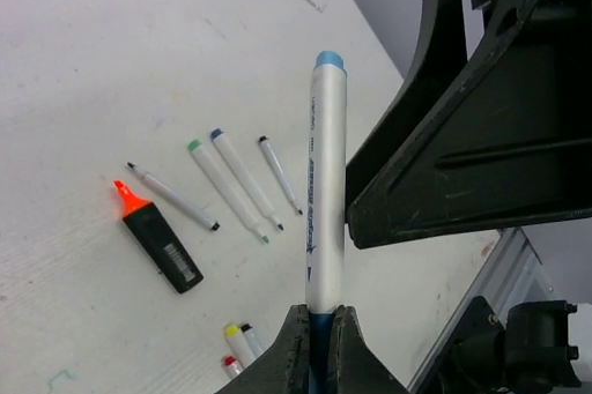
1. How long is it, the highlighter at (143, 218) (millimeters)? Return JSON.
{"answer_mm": 100}
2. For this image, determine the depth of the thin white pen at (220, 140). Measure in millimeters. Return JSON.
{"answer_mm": 422}
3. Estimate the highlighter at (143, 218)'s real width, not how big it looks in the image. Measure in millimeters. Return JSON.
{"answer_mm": 25}
